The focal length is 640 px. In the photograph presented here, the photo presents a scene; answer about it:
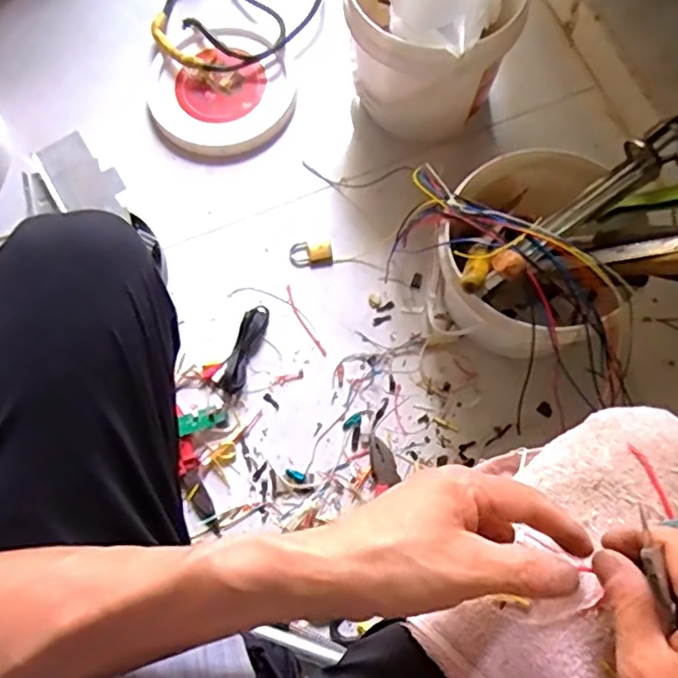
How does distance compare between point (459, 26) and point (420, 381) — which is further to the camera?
point (420, 381)

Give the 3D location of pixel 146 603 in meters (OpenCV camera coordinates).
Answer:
(-0.094, 0.130, 0.314)

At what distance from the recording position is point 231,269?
89.9 cm

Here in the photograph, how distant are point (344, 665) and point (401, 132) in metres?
0.712

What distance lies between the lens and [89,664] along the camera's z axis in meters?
0.321

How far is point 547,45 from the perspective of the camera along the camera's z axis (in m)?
1.005

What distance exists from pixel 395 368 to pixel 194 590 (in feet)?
1.830

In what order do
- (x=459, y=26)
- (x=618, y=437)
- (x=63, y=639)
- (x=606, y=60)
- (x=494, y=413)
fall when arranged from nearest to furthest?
(x=63, y=639) → (x=618, y=437) → (x=459, y=26) → (x=494, y=413) → (x=606, y=60)

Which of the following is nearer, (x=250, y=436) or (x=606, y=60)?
(x=250, y=436)

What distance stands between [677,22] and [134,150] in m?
0.793

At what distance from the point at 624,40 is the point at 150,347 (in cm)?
80.4

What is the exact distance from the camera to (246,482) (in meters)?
0.808

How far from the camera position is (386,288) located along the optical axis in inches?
34.62

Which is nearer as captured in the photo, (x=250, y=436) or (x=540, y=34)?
(x=250, y=436)

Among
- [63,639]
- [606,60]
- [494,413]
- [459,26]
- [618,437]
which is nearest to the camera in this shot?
[63,639]

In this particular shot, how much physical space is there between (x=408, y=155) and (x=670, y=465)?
26.64 inches

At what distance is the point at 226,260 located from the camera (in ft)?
2.972

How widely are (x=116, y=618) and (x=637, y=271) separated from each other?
1.961 feet

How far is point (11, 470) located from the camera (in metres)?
0.410

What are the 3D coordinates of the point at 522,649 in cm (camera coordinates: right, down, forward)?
(10.4, 17.5, 36.1)

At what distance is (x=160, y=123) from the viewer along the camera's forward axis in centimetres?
95.5

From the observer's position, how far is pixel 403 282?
881 mm

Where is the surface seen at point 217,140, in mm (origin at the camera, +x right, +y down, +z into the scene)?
(-183, -298, 964)
